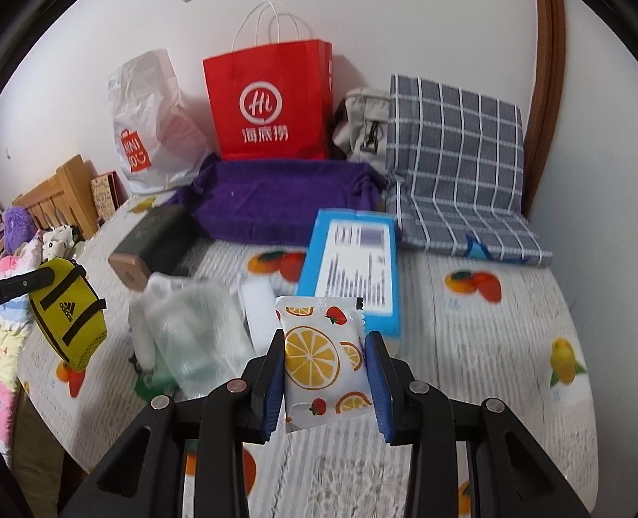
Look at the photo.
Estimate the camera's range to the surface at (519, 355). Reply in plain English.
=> Roughly 206 mm.
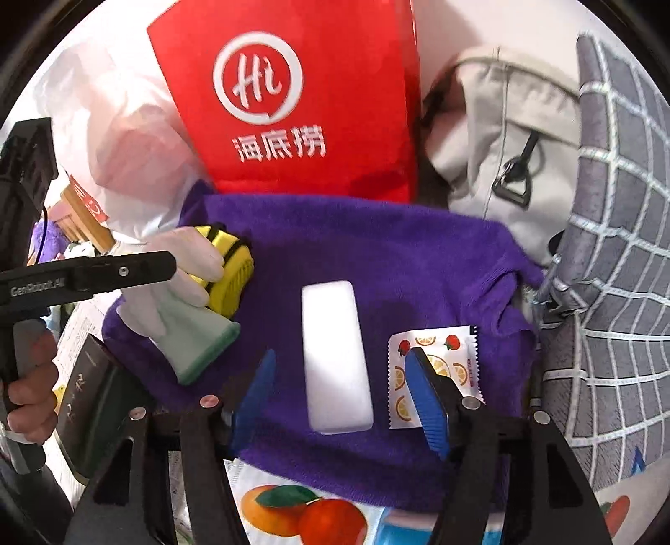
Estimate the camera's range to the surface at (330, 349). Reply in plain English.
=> Roughly 123 mm.
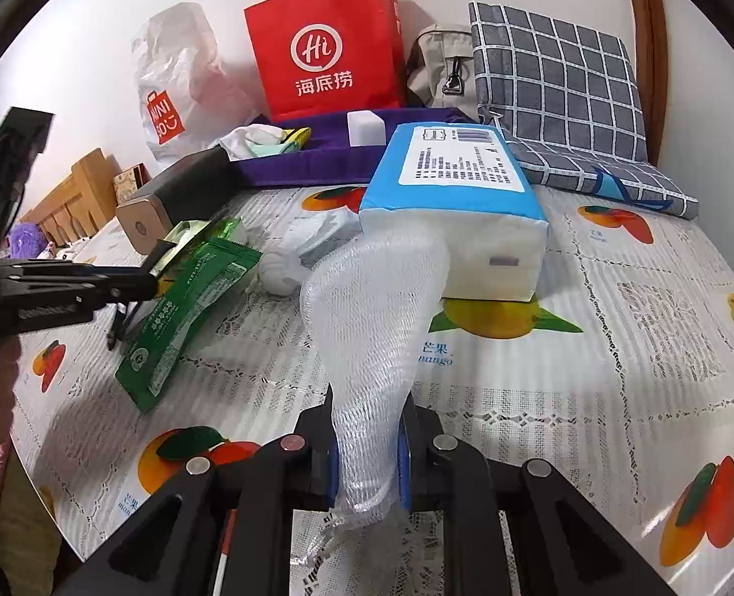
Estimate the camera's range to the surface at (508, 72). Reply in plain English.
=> Roughly 280 mm.
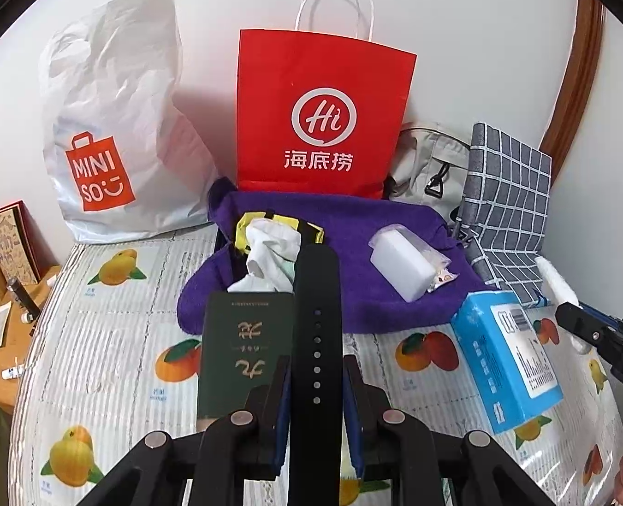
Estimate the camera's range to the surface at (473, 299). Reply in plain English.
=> Roughly 275 mm.
